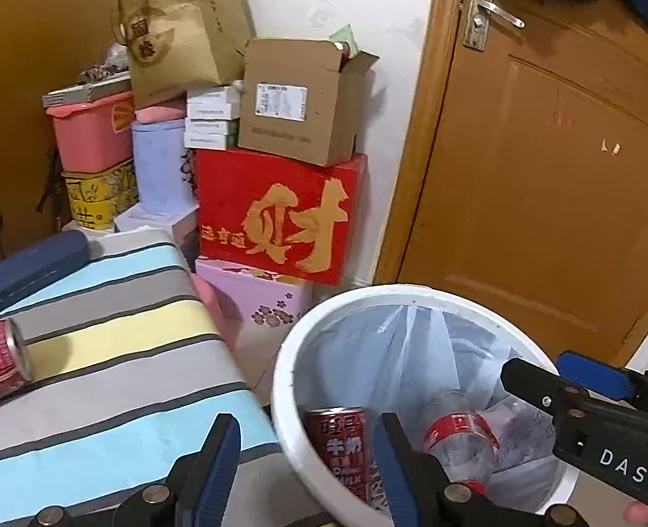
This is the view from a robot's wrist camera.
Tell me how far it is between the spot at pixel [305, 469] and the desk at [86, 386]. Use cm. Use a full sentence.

In the real scene, the spot at pixel [305, 469] and the desk at [86, 386] are separated by 15.4 cm, point to point.

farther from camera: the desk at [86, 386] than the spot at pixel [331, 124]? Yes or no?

no

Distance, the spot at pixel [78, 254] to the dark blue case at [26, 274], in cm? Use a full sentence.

The segment joining the spot at pixel [78, 254] and the dark blue case at [26, 274] has a length of 5.8 cm.

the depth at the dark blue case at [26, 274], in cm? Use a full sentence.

The dark blue case at [26, 274] lies at roughly 26.0 cm from the camera.

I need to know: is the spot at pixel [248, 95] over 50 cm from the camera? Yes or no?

yes

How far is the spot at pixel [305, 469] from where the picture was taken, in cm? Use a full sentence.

In camera coordinates, the spot at pixel [305, 469] has a depth of 17.2 cm.

